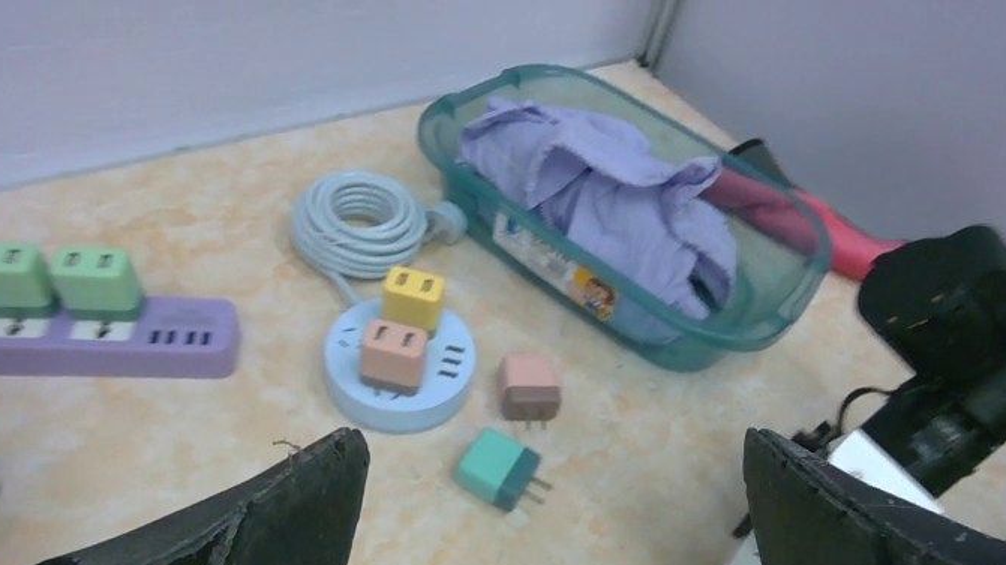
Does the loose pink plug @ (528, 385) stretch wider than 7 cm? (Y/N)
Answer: N
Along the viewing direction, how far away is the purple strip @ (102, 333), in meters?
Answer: 0.423 m
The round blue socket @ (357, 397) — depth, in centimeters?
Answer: 44.0 cm
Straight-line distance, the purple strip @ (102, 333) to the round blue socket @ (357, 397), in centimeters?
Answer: 17.1 cm
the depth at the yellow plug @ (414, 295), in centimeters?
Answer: 44.8 cm
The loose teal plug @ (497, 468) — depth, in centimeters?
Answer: 43.4 cm
